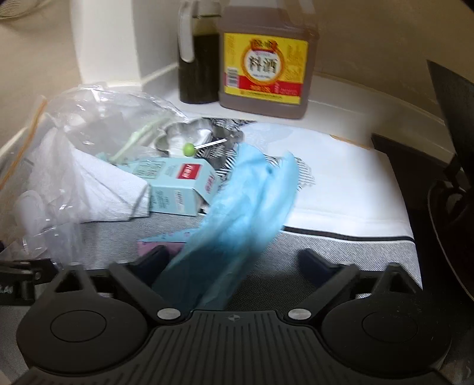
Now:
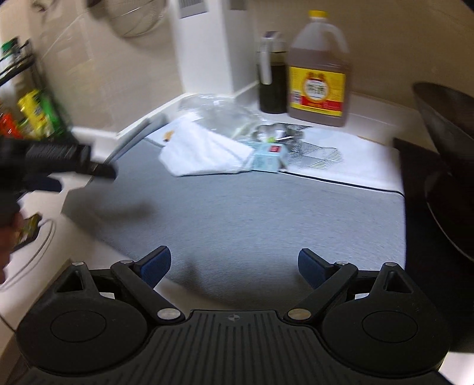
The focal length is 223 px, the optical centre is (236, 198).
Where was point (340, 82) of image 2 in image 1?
[300, 54]
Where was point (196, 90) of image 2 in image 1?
[95, 78]
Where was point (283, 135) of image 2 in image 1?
[209, 139]
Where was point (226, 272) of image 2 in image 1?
out of view
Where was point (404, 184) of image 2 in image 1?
[409, 216]
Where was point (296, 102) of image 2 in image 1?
[232, 86]
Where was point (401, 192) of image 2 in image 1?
[411, 235]
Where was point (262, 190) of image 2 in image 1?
hidden
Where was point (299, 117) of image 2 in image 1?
[235, 107]
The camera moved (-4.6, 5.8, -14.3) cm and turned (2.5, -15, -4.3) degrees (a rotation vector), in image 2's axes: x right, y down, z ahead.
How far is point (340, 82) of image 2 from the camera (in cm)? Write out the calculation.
In image 1: (300, 54)
Lens distortion: too large to triangulate
Depth by eye ≈ 35.0 cm
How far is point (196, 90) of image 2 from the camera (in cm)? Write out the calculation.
In image 1: (95, 78)
Lens distortion: too large to triangulate
Depth by eye ≈ 49.3 cm
